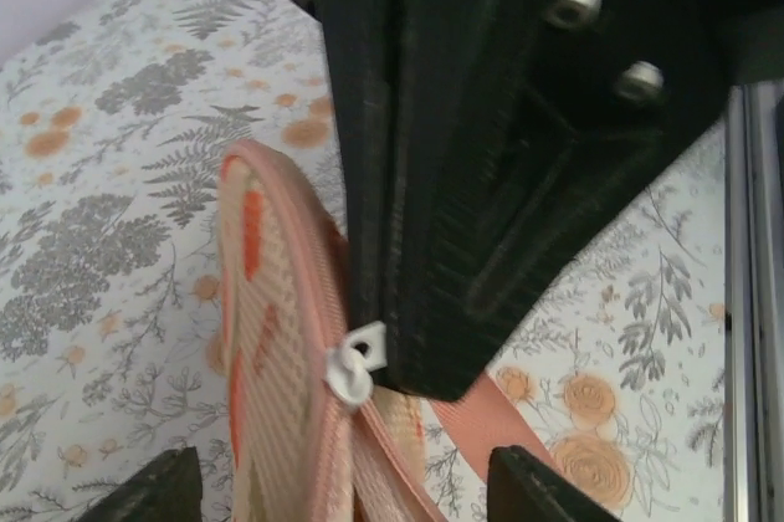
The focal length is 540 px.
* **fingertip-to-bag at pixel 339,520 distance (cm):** 1.2
